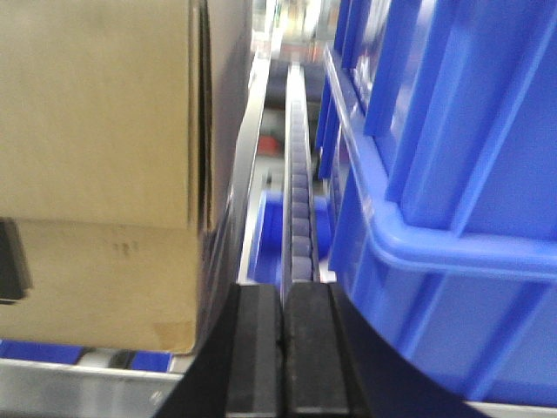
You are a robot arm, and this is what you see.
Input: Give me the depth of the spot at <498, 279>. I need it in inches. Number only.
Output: 10.3
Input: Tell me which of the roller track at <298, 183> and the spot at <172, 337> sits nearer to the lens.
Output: spot at <172, 337>
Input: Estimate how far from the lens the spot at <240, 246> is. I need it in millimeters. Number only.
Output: 462
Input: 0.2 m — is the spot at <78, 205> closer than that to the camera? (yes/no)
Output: no
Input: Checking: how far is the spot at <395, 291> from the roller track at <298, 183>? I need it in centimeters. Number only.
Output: 33.2
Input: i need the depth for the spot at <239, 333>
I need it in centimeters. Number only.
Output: 9.1
